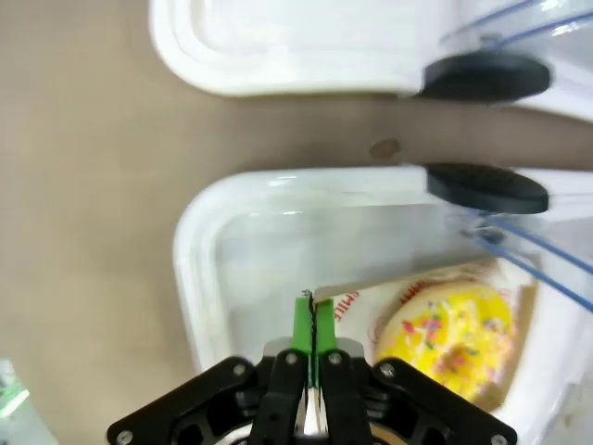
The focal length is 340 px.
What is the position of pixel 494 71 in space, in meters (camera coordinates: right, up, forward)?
(0.072, 0.058, 0.098)

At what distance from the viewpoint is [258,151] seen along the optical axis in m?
0.175

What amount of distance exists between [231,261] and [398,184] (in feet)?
0.314

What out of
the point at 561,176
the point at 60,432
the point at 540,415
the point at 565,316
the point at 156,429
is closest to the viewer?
the point at 156,429

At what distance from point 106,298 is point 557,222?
31.3 cm

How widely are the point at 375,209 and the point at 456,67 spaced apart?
0.087m

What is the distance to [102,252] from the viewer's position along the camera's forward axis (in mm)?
192

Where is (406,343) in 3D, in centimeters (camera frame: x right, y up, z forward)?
(5.6, -5.8, 16.0)

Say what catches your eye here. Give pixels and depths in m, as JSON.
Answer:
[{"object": "cardboard tray", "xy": [372, 286], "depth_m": 0.165}, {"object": "yellow donut", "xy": [455, 340], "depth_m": 0.164}]

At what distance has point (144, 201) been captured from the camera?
0.599 ft

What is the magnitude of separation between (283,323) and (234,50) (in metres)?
0.153

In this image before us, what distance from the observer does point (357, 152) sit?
6.88 inches

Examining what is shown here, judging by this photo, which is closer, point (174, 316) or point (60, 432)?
point (174, 316)

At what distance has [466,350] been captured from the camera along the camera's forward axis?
167mm

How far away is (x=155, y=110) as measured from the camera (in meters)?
0.168

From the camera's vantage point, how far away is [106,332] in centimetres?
21.0

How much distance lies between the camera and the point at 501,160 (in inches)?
6.88

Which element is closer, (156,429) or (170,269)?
(156,429)
